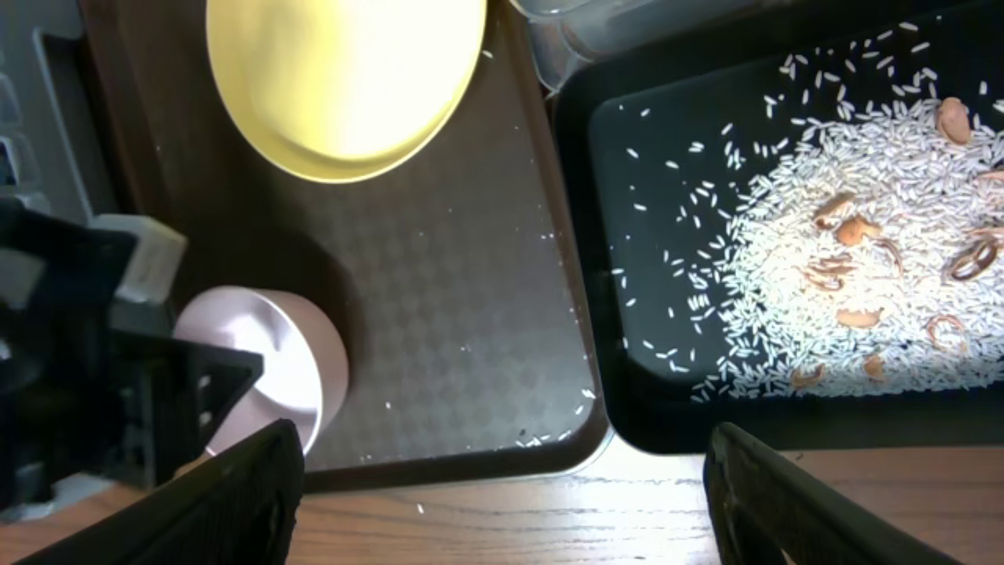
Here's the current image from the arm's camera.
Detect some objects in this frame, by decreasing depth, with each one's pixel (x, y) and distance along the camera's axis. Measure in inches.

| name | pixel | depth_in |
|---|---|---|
| yellow bowl | [333, 91] | 12.3 |
| dark brown tray | [449, 278] | 12.1 |
| clear plastic container | [554, 61] | 10.5 |
| black tray | [636, 132] | 10.3 |
| brown nut | [873, 364] | 9.5 |
| brown nut | [854, 319] | 9.5 |
| brown nut | [854, 229] | 9.2 |
| brown nut | [953, 121] | 8.5 |

